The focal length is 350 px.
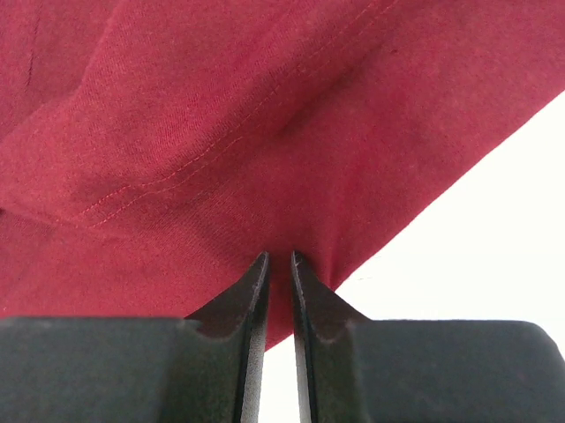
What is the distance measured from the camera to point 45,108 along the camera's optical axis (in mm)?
141

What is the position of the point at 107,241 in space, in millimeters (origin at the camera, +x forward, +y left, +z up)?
(155, 79, -12)

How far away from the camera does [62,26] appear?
0.467 ft

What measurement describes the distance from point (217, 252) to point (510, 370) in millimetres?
125

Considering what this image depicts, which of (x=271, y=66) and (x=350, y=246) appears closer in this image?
(x=271, y=66)

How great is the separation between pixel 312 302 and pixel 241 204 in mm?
62

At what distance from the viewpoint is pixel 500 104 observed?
0.122 meters

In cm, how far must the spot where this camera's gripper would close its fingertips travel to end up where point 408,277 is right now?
5.6

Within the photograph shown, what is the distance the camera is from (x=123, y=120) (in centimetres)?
12.6

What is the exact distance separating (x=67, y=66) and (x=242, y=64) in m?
0.082

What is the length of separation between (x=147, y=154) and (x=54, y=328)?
0.334 feet

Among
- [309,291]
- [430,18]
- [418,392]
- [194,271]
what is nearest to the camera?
[418,392]

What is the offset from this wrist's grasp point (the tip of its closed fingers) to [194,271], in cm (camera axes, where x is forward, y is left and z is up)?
(0.1, 3.7, -0.5)

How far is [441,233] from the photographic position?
0.468 feet

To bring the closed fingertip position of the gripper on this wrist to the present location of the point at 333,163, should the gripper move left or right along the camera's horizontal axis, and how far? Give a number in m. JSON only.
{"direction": "right", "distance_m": 0.021}

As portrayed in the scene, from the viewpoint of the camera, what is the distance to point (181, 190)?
0.449 ft

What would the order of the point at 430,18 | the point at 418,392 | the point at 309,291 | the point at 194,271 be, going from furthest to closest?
1. the point at 194,271
2. the point at 430,18
3. the point at 309,291
4. the point at 418,392

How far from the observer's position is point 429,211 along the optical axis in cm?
14.0

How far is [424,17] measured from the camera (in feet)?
0.391

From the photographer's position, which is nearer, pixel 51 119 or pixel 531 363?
pixel 531 363

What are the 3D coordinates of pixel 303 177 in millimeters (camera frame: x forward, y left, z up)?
(137, -8, 15)

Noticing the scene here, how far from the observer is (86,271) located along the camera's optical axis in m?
0.159

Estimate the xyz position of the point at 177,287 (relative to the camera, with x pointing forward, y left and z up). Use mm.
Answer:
(153, 46, -32)

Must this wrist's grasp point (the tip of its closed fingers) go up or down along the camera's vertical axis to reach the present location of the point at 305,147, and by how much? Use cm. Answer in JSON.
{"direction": "up", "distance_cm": 4.5}

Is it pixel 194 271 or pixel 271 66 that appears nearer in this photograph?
pixel 271 66

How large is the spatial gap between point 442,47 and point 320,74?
0.044 meters

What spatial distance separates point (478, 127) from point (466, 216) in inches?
1.41
